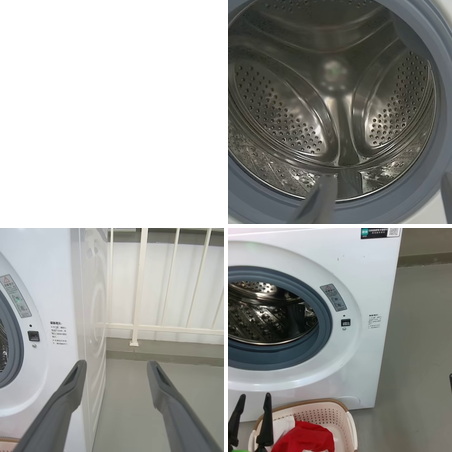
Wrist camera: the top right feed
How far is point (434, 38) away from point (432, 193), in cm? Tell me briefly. A straight line from point (434, 38) to point (432, 193) would be 20.4 centimetres long.
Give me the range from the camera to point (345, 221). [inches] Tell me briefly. From the lens, point (345, 221) is about 14.6 inches away.
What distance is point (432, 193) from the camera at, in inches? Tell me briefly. In camera coordinates, point (432, 193) has a depth of 13.5 inches.
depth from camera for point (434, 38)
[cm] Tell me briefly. From the viewpoint of this photo, point (434, 38) is 28.1 centimetres away.
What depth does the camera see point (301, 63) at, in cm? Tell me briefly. From the viewpoint of this photo, point (301, 63) is 68.0 centimetres away.
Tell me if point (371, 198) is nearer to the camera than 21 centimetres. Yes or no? No.
